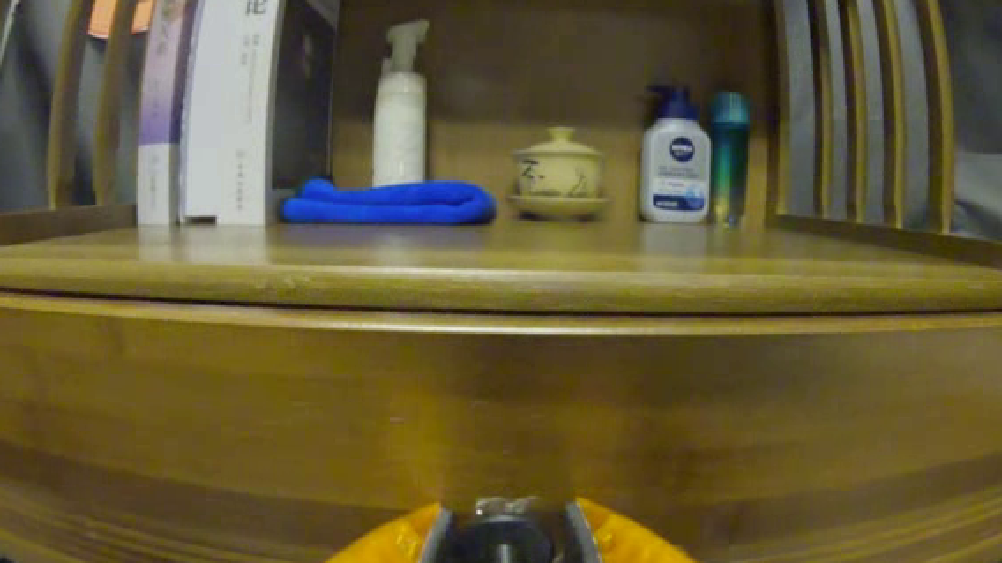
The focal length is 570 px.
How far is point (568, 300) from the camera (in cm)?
15.7
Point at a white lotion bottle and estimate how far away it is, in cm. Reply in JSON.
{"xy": [674, 159], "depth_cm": 47.5}
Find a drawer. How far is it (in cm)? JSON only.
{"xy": [503, 435], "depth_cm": 14.2}
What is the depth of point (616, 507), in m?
0.146
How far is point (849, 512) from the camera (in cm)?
15.1
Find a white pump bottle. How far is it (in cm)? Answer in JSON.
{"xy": [401, 108], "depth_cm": 44.8}
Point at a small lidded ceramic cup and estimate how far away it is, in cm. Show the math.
Position in the image: (558, 170)
Edges: (515, 174), (602, 174)
Apparent span = 602 - 515 = 87 px
Real span ~ 6.8 cm
Depth = focal length * real span / apparent span = 570 * 6.8 / 87 = 44.6 cm
